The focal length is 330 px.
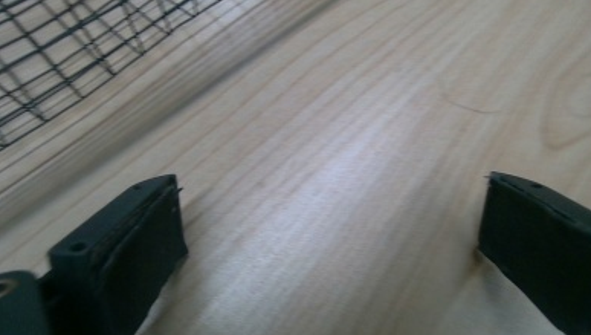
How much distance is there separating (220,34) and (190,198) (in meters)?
0.071

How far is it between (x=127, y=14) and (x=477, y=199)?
0.490 ft

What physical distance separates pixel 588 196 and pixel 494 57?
0.208 ft

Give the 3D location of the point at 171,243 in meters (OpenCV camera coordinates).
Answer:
(-0.030, 0.019, 0.080)

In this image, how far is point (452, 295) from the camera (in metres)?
0.095

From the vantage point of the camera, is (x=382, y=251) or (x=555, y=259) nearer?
(x=555, y=259)

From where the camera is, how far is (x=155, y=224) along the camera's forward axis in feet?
0.239

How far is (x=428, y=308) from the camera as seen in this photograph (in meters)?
0.093

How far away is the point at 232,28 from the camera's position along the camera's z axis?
0.137 meters

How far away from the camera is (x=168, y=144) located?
4.46 inches

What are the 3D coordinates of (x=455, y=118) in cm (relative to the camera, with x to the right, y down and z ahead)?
(6.0, -1.8, 12.3)

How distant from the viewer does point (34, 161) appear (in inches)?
4.28

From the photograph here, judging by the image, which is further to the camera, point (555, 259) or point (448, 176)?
point (448, 176)

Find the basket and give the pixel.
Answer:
[41,54]

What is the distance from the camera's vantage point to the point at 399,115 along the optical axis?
0.122 meters

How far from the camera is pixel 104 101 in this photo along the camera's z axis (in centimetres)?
11.9

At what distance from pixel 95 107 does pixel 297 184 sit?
77 millimetres

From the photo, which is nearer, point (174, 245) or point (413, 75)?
point (174, 245)
